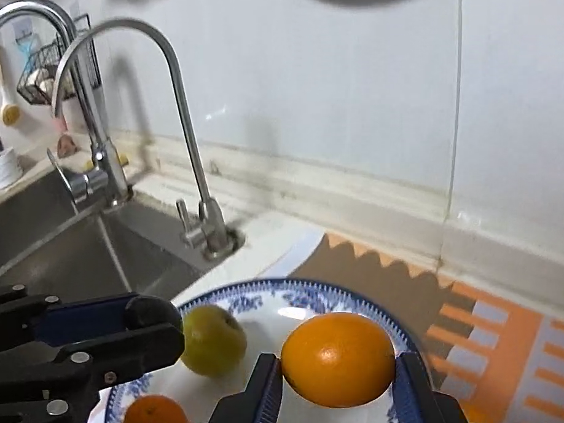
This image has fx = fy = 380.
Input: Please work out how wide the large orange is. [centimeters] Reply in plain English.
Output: Side to side, the width of the large orange is about 3.7 centimetres.
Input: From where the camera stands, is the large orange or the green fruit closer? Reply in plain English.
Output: Checking the large orange against the green fruit, the one with less depth is the large orange.
